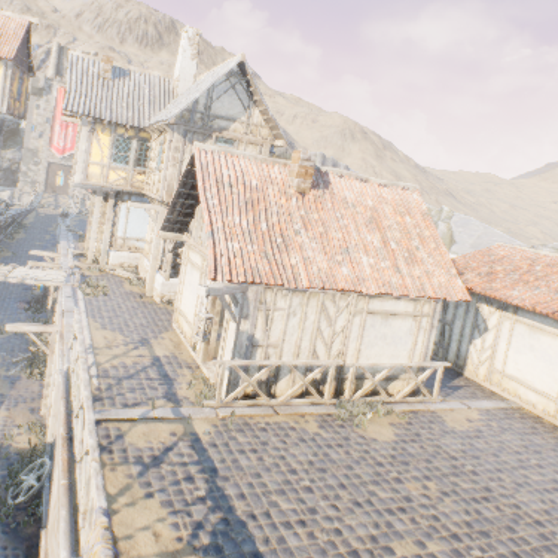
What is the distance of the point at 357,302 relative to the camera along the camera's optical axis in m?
12.5

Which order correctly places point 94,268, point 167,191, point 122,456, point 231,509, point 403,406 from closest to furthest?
point 231,509 → point 122,456 → point 403,406 → point 167,191 → point 94,268

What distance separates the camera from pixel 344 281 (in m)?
12.2

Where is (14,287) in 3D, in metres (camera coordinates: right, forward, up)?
(-15.77, 27.47, -0.46)

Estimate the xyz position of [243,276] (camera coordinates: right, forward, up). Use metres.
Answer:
(-0.84, 10.87, 0.12)

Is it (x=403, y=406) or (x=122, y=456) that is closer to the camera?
(x=122, y=456)

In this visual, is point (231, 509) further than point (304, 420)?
No

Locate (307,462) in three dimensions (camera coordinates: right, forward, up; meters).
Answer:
(0.51, 9.87, -3.50)

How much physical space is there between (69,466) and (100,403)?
2.25m

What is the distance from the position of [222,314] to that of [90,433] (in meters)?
10.2

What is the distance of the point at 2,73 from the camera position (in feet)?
81.0

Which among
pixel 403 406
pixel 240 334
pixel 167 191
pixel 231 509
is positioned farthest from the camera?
pixel 167 191

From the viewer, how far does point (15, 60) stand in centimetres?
2554

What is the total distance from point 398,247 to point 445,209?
33030 mm

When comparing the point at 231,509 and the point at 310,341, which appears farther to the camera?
the point at 310,341

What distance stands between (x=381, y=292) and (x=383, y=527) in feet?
18.6

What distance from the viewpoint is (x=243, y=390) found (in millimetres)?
11282

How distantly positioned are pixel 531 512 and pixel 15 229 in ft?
120

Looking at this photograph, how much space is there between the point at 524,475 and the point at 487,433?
1749mm

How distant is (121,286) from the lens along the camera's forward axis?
20.2 metres

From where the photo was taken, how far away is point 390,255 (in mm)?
13573

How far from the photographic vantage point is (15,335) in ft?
69.9

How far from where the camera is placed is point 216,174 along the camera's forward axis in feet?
40.5
